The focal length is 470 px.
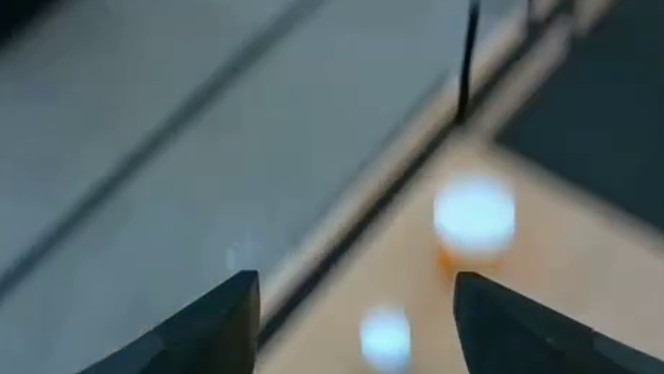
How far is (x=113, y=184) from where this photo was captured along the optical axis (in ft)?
5.20

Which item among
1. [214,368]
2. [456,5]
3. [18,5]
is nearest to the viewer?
[214,368]

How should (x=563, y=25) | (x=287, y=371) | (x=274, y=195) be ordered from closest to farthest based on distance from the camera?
1. (x=287, y=371)
2. (x=563, y=25)
3. (x=274, y=195)

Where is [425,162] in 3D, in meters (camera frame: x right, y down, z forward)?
(0.076, -0.020, 0.389)

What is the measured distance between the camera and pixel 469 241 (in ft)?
0.85

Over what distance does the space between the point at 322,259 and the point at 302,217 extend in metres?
1.02

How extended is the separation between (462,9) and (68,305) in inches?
63.73

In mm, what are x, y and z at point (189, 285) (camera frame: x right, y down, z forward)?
(-417, 288, 1343)

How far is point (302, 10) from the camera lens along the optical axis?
1.82 m

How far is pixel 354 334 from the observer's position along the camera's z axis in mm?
309

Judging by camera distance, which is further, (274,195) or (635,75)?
(274,195)

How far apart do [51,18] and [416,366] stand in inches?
96.60

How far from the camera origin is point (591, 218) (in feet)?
1.06

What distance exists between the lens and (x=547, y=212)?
1.089ft

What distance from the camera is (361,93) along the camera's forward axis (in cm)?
156.8

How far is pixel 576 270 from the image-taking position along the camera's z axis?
0.31 metres

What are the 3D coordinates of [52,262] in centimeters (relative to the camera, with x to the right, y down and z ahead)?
(-91.2, 24.5, 147.7)

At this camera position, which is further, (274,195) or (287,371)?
(274,195)

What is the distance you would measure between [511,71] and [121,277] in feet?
4.30

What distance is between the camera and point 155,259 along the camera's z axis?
4.624 ft

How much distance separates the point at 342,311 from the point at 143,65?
5.907 feet

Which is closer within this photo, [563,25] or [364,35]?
[563,25]

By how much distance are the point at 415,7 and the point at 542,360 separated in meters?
1.79
